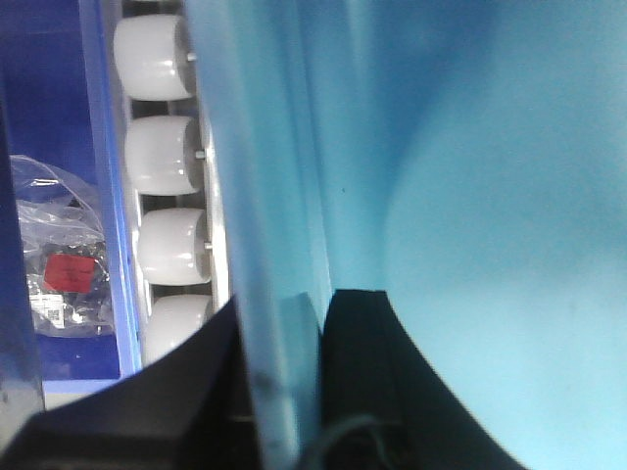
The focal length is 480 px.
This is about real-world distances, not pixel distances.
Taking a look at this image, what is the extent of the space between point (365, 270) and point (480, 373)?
2.23 inches

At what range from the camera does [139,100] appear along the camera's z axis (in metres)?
0.200

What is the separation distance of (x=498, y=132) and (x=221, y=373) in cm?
13.0

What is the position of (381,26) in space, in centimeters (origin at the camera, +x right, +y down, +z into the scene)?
(2.7, -6.5, 16.8)

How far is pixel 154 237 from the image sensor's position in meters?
0.196

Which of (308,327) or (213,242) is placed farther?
(213,242)

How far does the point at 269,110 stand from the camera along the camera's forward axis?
0.144 metres

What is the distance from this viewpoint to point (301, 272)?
0.131 m

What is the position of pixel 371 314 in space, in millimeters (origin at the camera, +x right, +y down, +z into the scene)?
(14, 21, 101)

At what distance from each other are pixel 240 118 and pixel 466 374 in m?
0.128

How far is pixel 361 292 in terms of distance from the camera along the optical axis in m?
0.113

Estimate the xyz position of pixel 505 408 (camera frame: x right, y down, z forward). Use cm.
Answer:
(7.5, 7.3, 18.1)

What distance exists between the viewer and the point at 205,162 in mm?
199

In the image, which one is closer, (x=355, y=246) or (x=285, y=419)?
(x=285, y=419)

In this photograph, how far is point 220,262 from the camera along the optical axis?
202 mm

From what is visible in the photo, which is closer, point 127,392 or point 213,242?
point 127,392

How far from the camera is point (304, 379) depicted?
73 millimetres

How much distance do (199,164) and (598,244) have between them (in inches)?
5.87

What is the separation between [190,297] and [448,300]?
10.4 cm

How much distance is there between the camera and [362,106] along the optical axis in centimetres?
17.4

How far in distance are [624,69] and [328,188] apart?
101mm

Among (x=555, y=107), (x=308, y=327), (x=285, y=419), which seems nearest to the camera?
(x=285, y=419)

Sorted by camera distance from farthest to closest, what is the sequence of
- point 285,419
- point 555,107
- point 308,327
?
point 555,107 → point 308,327 → point 285,419
